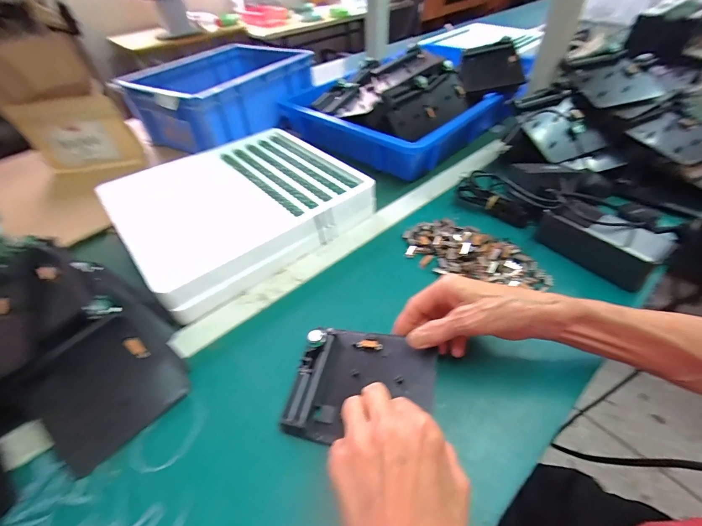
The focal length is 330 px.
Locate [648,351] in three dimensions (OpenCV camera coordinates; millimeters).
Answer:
(252, 75, 281)

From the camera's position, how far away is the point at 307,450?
0.984 feet

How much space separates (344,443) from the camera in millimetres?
214

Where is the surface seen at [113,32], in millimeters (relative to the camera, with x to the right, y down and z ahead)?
(-1236, -1201, 1723)

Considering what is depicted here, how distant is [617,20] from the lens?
4.399ft

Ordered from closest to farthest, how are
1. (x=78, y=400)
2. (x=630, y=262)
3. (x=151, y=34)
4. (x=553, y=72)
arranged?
(x=78, y=400) → (x=630, y=262) → (x=553, y=72) → (x=151, y=34)

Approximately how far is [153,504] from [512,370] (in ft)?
1.134

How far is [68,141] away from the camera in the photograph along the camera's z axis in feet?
2.088

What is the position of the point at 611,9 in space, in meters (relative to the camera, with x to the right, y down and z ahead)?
(0.999, -0.976, 1.271)

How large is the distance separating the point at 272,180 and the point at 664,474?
1.235 meters

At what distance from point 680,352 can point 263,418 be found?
1.191ft

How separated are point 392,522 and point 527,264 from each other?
34.7 cm

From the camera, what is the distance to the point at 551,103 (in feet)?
1.791

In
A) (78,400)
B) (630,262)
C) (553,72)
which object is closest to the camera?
(78,400)

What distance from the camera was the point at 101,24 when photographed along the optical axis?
1695mm

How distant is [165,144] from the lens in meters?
0.730

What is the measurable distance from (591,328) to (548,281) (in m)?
0.131

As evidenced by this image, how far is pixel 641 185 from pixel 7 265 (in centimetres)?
80.2

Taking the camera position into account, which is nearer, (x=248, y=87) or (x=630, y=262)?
(x=630, y=262)

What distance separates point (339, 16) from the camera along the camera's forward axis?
212.0cm

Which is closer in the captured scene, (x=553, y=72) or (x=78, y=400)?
(x=78, y=400)

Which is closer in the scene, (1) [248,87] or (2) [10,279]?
(2) [10,279]

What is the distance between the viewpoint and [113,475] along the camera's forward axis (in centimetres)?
28.3
